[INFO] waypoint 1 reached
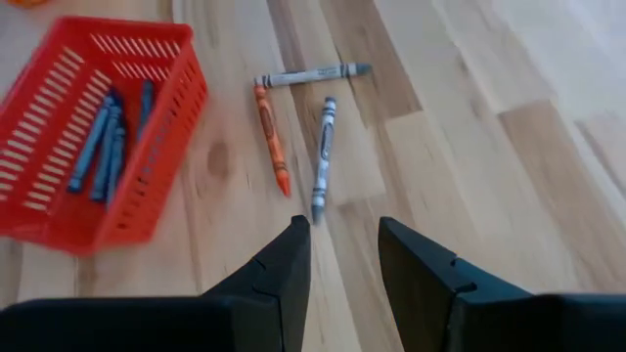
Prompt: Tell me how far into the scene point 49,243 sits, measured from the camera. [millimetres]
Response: 171 mm

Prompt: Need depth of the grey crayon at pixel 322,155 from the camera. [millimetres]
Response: 218 mm

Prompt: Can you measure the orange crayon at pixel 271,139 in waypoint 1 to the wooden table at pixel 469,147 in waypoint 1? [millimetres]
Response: 136 mm

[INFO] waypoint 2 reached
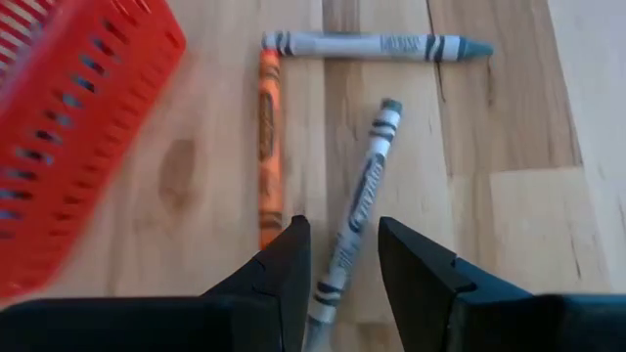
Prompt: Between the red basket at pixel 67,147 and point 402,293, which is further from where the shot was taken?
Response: the red basket at pixel 67,147

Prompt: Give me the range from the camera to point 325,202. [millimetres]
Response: 121 mm

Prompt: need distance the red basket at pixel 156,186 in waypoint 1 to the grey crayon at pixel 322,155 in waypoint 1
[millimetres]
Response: 112 mm

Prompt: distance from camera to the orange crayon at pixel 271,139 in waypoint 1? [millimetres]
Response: 227 mm

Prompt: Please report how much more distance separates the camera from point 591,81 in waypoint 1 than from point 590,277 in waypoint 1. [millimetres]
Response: 39 mm

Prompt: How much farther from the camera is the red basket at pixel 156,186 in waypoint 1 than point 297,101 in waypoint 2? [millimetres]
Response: 77 mm

